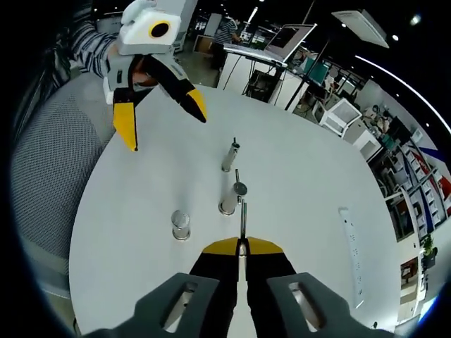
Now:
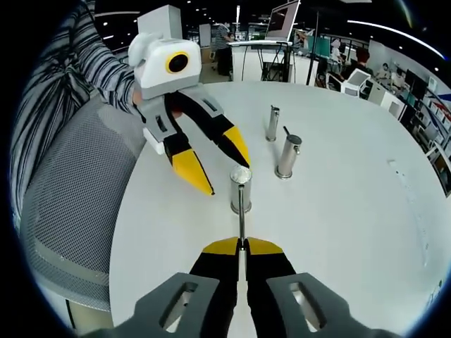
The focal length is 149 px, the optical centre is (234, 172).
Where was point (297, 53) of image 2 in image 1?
[292, 71]
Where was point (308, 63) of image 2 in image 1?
[297, 84]
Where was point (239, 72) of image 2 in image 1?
[227, 74]
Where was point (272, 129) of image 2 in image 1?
[228, 161]
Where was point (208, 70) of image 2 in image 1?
[201, 58]
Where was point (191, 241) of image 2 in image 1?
[136, 253]
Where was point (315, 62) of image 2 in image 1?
[305, 84]
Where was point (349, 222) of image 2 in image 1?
hidden
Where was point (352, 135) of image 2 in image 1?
[311, 176]
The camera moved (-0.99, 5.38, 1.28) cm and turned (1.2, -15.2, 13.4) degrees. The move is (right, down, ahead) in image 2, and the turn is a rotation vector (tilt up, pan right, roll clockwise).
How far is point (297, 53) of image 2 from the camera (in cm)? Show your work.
Same point in image 1: (292, 71)
Lens distortion: too large to triangulate
Estimated depth ≈ 147.2 cm
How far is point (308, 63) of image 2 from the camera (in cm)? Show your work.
Same point in image 1: (297, 84)
Lens distortion: too large to triangulate
Estimated depth ≈ 133.2 cm
